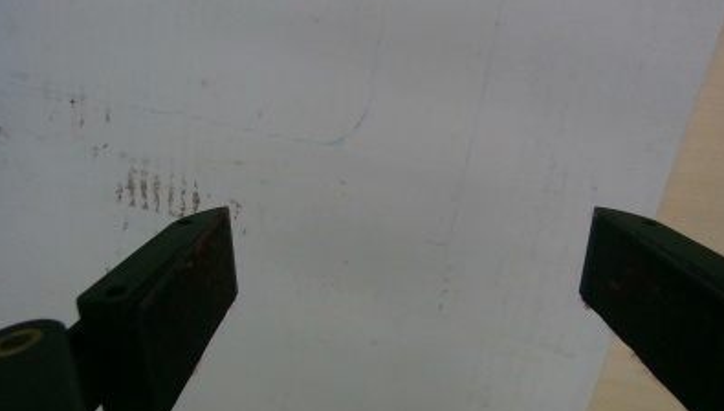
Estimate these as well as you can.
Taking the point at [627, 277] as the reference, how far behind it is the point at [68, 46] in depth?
24.6 cm.
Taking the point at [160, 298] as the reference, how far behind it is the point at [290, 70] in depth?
23.2 cm.
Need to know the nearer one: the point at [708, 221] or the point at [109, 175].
The point at [708, 221], I think.
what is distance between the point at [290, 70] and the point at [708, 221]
32.2 cm or so.
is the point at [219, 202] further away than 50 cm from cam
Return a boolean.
false
